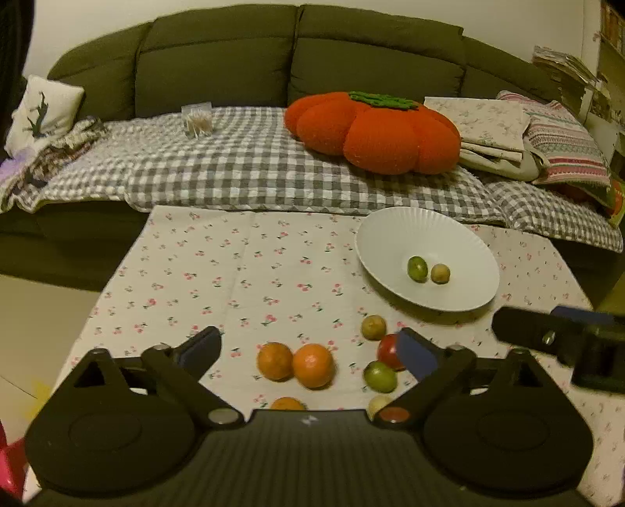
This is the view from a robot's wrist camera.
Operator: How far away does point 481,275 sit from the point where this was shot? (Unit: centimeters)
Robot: From the viewpoint of this photo, point 481,275 is 35.9cm away.
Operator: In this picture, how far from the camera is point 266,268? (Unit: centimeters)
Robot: The range from the camera to point 266,268 is 38.6cm.
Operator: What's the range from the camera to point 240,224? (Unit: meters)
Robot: Along the camera's viewing axis, point 240,224 is 0.454m out.
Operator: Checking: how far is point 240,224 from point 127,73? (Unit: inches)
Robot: The segment joining point 240,224 and point 127,73 has a length of 35.7in.
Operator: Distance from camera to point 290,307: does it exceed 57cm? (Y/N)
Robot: N
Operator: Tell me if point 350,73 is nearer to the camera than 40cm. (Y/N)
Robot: N
